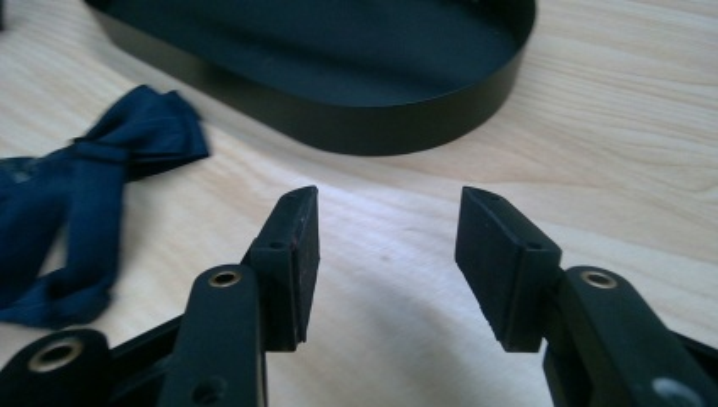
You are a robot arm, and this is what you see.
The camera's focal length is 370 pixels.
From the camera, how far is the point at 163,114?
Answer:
175 mm
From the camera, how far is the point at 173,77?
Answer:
210 mm
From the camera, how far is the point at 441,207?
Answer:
150 mm
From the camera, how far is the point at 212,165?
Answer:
173 mm
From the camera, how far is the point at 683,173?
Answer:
151 mm
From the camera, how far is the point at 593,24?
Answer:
211 mm
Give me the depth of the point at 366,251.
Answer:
142 mm
